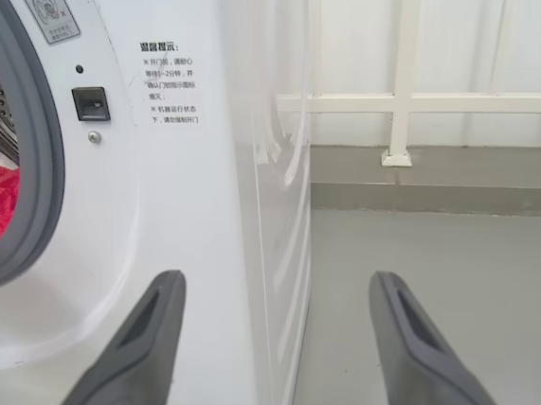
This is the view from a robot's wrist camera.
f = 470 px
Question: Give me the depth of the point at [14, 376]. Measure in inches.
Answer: approximately 16.2 inches

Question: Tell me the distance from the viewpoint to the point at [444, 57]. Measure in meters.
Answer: approximately 1.139 meters

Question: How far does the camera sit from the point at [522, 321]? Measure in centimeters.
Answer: approximately 75.1 centimeters

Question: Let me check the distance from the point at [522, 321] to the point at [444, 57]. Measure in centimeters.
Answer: approximately 66.3 centimeters

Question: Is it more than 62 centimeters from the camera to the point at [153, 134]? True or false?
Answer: false

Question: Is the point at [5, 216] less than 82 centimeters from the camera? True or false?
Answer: true

